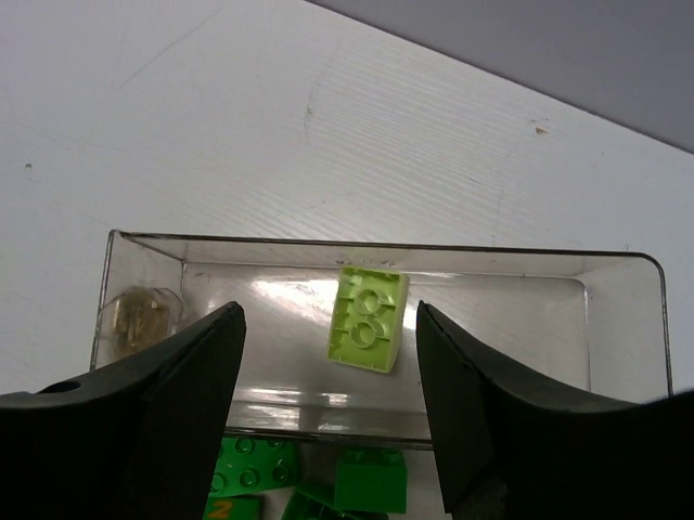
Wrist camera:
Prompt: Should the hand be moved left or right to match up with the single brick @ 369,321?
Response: Right.

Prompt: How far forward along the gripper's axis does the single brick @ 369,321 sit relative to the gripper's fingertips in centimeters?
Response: Approximately 2.7cm.

